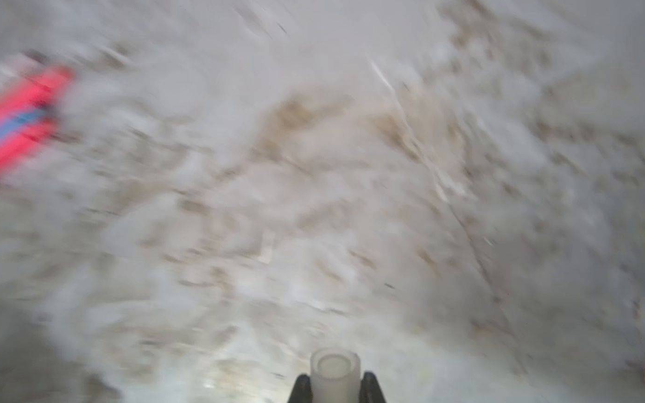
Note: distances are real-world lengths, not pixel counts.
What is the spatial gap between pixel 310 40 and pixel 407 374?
0.616 ft

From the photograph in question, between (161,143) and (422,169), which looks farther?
(161,143)

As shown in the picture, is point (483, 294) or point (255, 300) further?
point (255, 300)

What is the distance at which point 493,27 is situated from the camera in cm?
16.4

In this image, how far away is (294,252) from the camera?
18.0 centimetres

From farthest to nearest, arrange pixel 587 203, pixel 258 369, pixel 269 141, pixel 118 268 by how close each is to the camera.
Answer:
pixel 118 268 → pixel 269 141 → pixel 258 369 → pixel 587 203

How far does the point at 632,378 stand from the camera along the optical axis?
12.1 cm

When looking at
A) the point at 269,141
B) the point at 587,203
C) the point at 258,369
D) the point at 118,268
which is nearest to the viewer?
the point at 587,203

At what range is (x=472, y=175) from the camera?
0.15 metres

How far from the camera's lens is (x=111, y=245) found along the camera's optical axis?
226 mm

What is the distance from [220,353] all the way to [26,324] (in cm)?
17.1

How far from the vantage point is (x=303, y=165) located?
0.613 ft

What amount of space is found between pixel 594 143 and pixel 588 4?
0.07 meters

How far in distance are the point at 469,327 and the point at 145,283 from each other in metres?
0.20

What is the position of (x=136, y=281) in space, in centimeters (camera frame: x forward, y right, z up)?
(21.4, -12.4, -5.1)

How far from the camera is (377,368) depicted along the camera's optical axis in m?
0.15

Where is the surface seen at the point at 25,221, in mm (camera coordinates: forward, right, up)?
(259, -236, -15)

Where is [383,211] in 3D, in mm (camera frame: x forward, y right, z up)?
(167, 33, -5)

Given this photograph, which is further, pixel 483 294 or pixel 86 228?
pixel 86 228

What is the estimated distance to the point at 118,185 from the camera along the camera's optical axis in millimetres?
232

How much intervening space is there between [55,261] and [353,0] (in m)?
0.27

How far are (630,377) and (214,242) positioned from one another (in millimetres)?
214

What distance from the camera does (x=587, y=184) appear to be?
13.8 centimetres
